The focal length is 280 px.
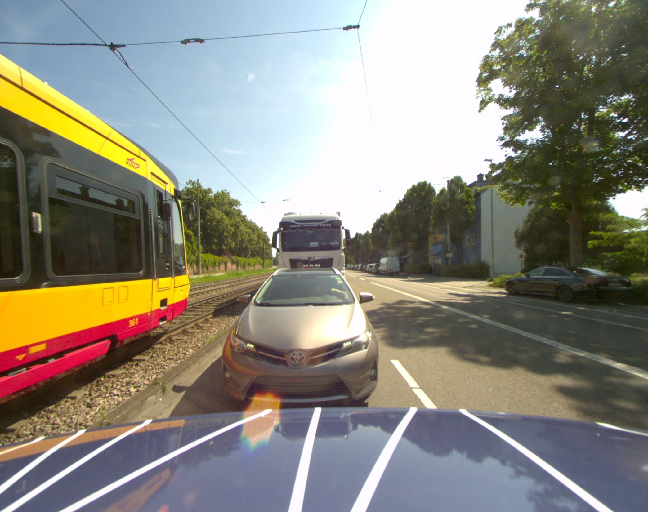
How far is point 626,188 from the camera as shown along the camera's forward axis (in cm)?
1426

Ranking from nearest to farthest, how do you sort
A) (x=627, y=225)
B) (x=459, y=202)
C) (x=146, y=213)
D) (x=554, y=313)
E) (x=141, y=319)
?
1. (x=141, y=319)
2. (x=146, y=213)
3. (x=554, y=313)
4. (x=627, y=225)
5. (x=459, y=202)

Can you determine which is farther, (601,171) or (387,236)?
(387,236)

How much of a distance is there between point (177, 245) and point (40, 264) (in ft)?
8.77

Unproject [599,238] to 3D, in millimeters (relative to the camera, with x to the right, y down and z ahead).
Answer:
(17703, -1073, 18567)

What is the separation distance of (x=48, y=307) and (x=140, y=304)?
1653 mm

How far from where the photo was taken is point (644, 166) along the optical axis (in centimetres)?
1255

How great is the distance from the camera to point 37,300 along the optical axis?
262 centimetres

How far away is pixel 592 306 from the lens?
36.0 feet

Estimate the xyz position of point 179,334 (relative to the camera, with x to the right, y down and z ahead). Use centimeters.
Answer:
(-336, 182, 643)

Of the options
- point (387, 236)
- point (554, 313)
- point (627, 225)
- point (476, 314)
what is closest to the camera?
point (476, 314)

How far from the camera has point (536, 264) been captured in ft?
70.1

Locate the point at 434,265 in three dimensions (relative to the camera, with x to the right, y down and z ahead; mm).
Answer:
(14808, 1313, 38083)

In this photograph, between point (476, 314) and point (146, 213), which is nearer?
point (146, 213)

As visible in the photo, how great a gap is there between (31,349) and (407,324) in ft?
22.7

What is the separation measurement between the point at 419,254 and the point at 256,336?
4666cm

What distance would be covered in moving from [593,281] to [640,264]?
7620 millimetres

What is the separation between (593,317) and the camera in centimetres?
874

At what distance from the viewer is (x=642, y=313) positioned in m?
9.49

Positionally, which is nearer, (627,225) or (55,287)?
(55,287)

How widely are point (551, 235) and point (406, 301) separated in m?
14.5

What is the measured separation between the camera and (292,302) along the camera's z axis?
4.93 metres

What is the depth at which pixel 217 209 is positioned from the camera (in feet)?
169
